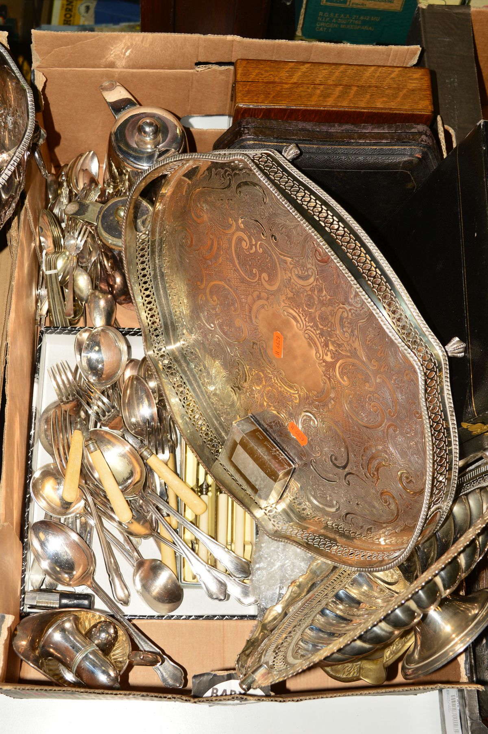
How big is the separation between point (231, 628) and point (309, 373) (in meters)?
0.48

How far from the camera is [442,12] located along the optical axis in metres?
1.01

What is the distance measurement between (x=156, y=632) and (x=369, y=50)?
911mm

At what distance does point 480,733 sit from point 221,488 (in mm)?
477

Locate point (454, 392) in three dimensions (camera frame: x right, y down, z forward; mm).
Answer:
(250, 30, 718)

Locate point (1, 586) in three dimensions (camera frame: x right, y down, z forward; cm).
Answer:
(-28, 25, 69)

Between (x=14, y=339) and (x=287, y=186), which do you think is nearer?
(x=287, y=186)

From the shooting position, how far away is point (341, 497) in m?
0.62

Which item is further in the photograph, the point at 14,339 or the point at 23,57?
the point at 23,57

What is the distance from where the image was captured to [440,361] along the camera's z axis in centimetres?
41

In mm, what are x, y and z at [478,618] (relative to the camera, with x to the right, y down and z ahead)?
(256, 275, 659)

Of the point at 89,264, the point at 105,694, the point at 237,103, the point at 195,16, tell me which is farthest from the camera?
the point at 195,16

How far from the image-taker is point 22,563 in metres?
0.78

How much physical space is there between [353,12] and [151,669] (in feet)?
4.20

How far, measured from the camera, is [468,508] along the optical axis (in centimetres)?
64

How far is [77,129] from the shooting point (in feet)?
3.25

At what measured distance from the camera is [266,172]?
1.55 feet

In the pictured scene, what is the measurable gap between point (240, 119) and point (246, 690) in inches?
27.4

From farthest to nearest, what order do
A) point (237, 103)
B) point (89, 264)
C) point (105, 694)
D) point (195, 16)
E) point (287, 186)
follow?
point (195, 16), point (89, 264), point (237, 103), point (105, 694), point (287, 186)

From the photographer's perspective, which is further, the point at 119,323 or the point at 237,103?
the point at 119,323

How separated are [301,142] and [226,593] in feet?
1.99

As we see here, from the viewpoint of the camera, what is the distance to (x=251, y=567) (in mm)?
822

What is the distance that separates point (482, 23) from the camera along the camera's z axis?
1.06 m
